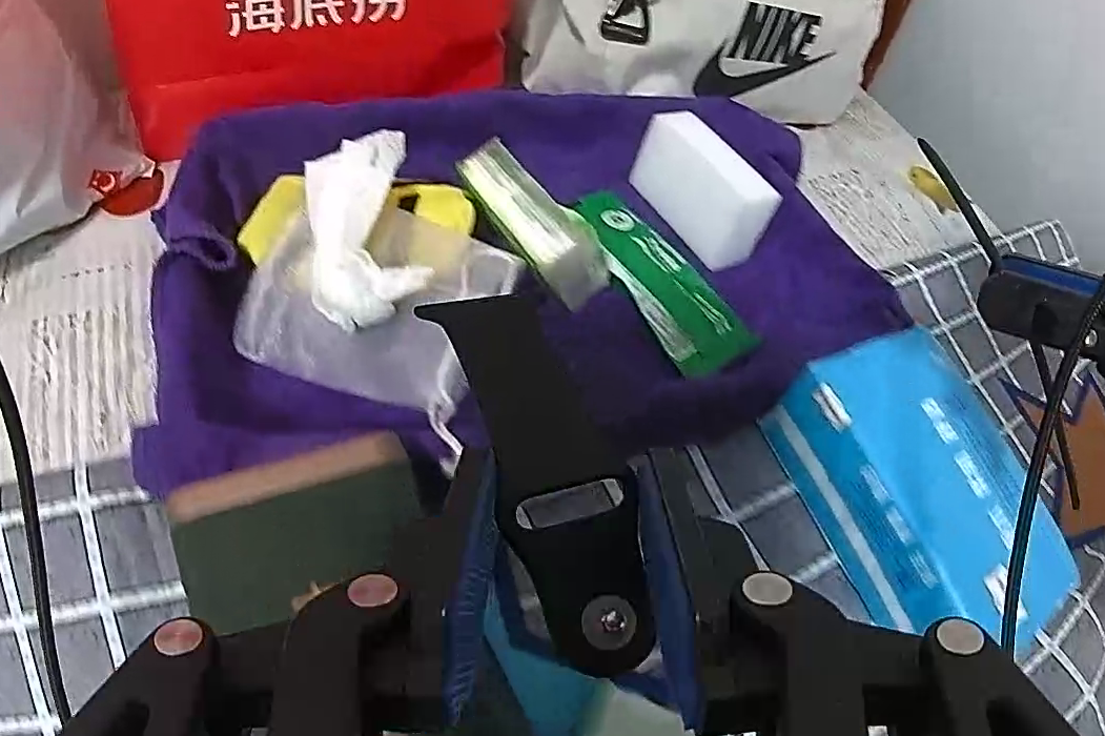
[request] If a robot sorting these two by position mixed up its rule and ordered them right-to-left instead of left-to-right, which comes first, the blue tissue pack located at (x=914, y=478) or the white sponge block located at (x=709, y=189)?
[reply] the blue tissue pack
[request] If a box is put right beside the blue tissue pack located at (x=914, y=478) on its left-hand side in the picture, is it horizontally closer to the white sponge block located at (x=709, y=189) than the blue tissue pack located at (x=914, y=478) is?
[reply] yes
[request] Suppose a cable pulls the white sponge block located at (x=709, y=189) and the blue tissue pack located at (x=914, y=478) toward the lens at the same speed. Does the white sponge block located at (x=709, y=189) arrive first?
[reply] no
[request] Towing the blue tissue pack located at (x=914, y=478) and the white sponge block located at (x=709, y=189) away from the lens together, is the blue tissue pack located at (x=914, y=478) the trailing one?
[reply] yes
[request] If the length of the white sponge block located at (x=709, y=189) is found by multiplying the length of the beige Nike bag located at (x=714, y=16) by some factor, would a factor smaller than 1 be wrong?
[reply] no
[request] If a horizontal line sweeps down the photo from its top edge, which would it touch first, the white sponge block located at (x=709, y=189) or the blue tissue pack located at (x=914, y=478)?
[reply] the white sponge block
